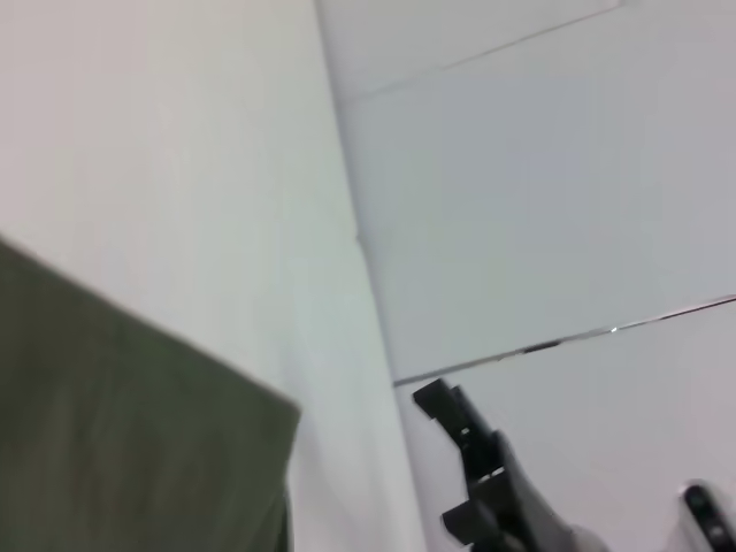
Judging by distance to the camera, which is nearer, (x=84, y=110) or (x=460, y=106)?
(x=84, y=110)

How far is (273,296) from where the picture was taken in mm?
535

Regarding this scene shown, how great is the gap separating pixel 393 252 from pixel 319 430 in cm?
34.9

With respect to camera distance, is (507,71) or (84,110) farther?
(507,71)

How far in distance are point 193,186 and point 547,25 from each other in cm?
58.0

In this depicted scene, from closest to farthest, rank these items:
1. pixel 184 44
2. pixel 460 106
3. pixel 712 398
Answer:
pixel 184 44 < pixel 712 398 < pixel 460 106

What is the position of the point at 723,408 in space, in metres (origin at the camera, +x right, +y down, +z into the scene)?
(0.371, 0.132, 0.721)

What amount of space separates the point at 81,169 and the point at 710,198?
0.67 meters

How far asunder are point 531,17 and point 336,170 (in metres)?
0.30

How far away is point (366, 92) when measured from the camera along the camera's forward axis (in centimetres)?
90.9

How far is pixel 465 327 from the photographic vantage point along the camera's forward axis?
81.3 cm

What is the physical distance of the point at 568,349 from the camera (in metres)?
0.78

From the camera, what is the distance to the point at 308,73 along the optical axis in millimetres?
869

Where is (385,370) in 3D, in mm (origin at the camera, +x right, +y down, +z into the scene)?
(30, 107, 819)

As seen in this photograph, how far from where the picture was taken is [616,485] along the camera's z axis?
2.412 ft

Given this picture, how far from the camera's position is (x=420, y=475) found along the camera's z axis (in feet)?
2.60

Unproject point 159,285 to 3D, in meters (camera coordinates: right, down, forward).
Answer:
(-0.105, 0.003, 0.369)

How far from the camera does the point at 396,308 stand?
841 mm

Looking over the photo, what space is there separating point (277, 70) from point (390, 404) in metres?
0.39

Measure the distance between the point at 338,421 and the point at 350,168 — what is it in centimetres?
39.6

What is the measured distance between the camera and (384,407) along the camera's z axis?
776 mm

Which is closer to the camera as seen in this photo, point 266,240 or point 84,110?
point 84,110

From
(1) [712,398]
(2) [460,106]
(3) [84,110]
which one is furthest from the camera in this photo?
(2) [460,106]
